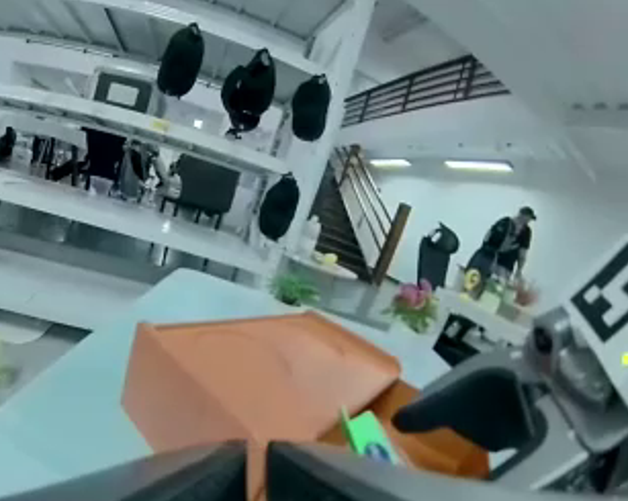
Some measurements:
### Say which is nearer to the lens: the surface at (264, 50) or the surface at (144, 336).
surface at (144, 336)

### Need depth of the package at (367, 434) from the camera. [centimetres] Digits only.
17.5

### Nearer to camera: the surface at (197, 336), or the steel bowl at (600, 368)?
not found

### How far does the camera sit from the surface at (275, 381)? [centimetres] Digits only.
20.7

